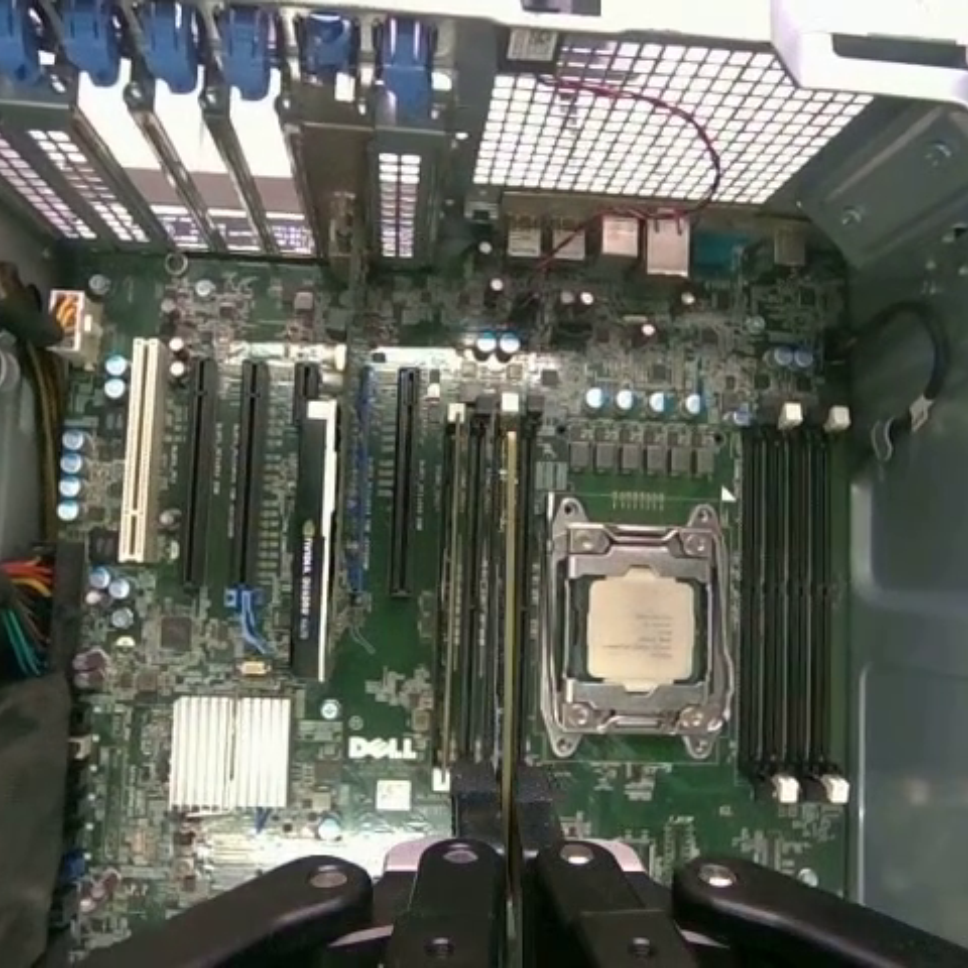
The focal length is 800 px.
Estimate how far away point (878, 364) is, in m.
0.319
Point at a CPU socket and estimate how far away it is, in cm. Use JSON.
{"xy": [638, 660], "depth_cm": 31.6}
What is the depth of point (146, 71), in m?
0.211
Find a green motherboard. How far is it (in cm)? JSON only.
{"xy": [565, 408], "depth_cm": 32.9}
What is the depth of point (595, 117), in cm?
24.3
